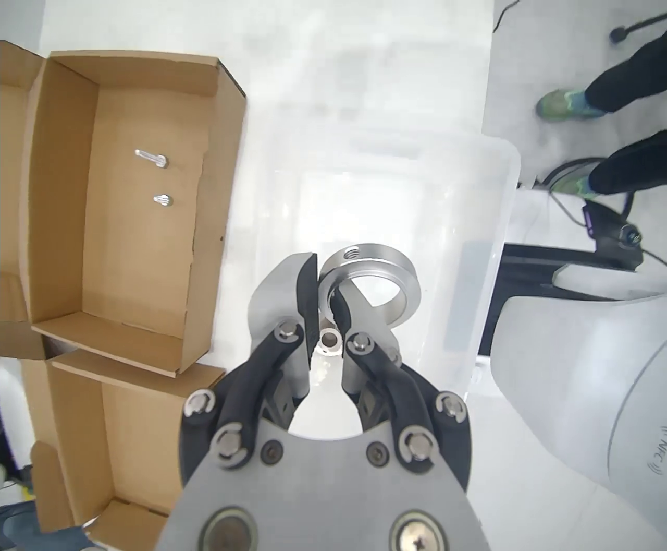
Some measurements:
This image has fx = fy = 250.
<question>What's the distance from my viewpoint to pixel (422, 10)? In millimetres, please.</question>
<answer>249 mm</answer>
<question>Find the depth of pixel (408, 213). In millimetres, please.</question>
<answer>283 mm</answer>
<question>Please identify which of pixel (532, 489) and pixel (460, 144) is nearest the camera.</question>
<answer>pixel (460, 144)</answer>
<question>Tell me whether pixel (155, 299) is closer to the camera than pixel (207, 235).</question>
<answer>no</answer>
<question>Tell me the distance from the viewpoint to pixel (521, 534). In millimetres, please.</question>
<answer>1109 mm</answer>
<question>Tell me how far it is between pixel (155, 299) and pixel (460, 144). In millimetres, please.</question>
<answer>390 mm</answer>
